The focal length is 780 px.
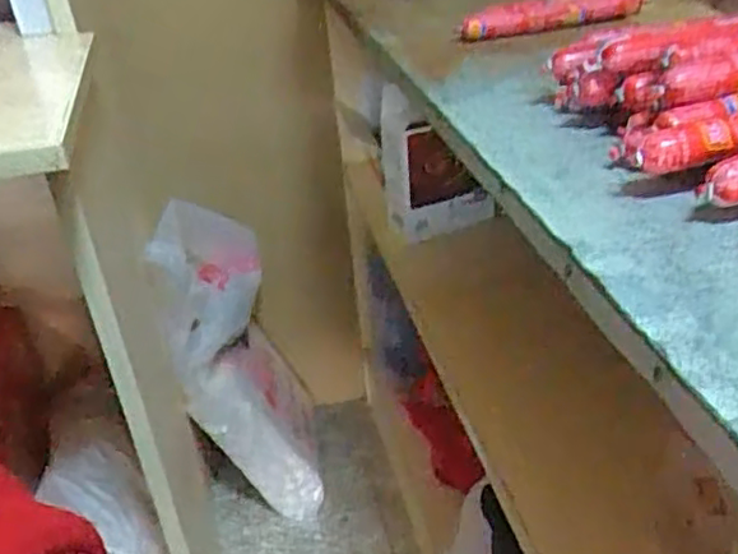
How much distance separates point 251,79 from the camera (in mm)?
1172

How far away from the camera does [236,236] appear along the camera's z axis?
1.153 m

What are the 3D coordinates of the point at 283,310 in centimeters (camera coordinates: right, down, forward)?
(-17.2, 6.8, 158.8)

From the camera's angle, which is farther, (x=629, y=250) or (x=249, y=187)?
(x=249, y=187)

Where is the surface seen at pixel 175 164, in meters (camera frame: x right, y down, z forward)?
(-0.347, -0.202, 1.419)

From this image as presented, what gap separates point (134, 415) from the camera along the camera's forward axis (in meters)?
0.731

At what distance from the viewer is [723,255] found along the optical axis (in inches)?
12.69

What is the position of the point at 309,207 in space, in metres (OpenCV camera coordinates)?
(-0.103, -0.119, 1.351)

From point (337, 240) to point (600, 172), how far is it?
994mm

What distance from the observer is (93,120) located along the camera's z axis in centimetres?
139.0

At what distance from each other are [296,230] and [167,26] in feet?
1.331

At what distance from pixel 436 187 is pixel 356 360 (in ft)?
2.090

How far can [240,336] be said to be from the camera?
3.894 ft

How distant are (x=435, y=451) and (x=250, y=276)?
386mm

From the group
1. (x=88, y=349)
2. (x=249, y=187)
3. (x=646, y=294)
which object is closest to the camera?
(x=646, y=294)

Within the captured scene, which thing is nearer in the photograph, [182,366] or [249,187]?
[182,366]

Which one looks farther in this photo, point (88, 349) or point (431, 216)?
point (88, 349)

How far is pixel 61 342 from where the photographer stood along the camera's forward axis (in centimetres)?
124.5

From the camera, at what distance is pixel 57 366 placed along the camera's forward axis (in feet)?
4.157

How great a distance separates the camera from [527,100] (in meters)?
0.505

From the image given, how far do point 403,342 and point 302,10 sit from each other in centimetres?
53.5

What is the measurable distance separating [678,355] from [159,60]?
3.776 ft

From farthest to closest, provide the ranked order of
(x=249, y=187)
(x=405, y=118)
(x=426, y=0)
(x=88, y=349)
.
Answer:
(x=249, y=187) > (x=88, y=349) > (x=405, y=118) > (x=426, y=0)
